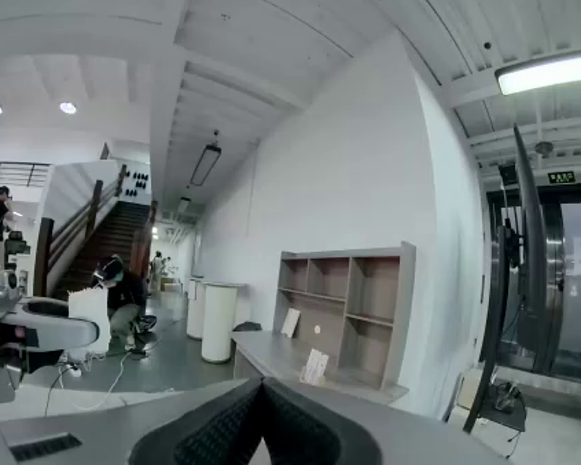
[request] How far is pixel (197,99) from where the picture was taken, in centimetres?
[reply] It's about 202.0 centimetres away.
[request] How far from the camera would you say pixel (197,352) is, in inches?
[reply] Roughly 68.1 inches from the viewpoint.
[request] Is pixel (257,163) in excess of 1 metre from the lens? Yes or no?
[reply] Yes.
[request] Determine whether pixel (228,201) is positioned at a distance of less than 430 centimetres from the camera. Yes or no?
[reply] Yes.
